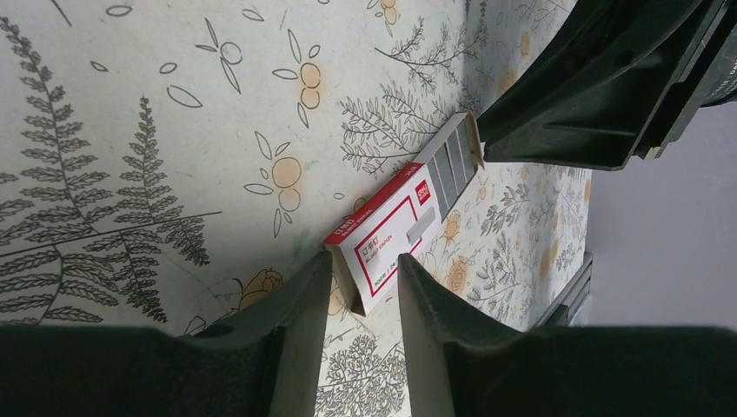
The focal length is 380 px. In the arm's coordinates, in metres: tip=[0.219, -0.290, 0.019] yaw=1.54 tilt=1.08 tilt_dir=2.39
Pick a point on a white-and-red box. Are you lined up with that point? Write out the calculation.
White-and-red box: at (392, 226)
Where the gripper would land if it went straight down: (359, 258)
Error right in the image ≈ 0.022 m
Error up in the image ≈ 0.010 m
Image right, in the arm's axes = (cos(yaw), sin(yaw)) = (cos(1.54), sin(1.54)) = (0.031, 1.000)
Image up, in the arm's axes = (-sin(yaw), cos(yaw)) = (-1.000, 0.031)
Move = error right × image right + error up × image up = 0.022 × (0.031, 1.000) + 0.010 × (-1.000, 0.031) = (-0.009, 0.022) m
Target = tip + move = (0.219, -0.290) + (-0.009, 0.022) = (0.210, -0.268) m
Distance to move = √((-0.009)² + 0.022²) = 0.024 m
Lined up (within 0.02 m)? 0.024 ≥ 0.02, so no
